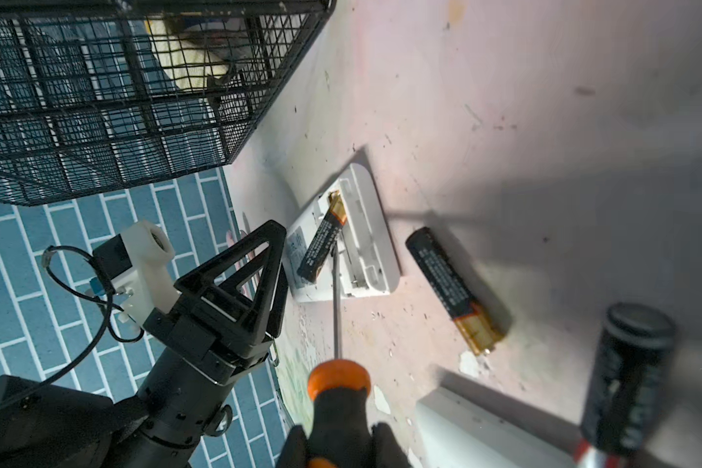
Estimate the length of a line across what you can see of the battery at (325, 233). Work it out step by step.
Actual span ~ 4.4 cm
Opposite edges: (307, 280), (341, 197)
Span in the image = sqrt((341 - 307)**2 + (280 - 197)**2) = 90 px
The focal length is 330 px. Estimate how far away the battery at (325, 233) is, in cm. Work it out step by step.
Depth = focal length * actual span / span in the image = 330 * 4.4 / 90 = 16.1 cm
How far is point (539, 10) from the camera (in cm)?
7.2
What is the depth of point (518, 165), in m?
0.085
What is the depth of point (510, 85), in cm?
8.1
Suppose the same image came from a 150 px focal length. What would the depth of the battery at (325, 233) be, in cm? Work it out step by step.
Depth = focal length * actual span / span in the image = 150 * 4.4 / 90 = 7.3 cm
